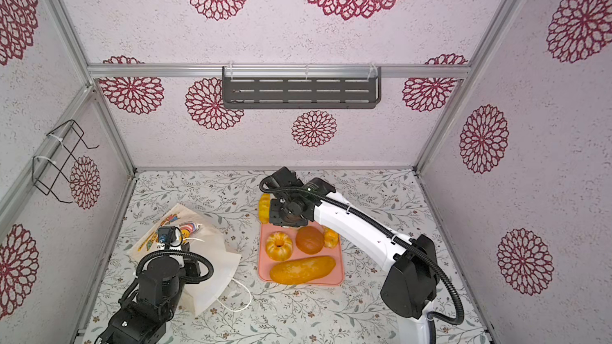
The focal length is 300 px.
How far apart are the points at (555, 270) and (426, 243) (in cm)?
46.5
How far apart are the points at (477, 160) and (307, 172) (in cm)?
56.7
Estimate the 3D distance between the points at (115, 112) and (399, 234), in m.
1.002
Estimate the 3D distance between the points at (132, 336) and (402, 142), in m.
1.120
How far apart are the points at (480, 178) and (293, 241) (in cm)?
61.7
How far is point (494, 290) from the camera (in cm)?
89.6
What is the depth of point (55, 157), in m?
0.788
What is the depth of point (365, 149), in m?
1.226
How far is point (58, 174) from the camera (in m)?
0.778
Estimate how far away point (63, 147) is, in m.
0.808
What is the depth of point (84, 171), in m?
0.972
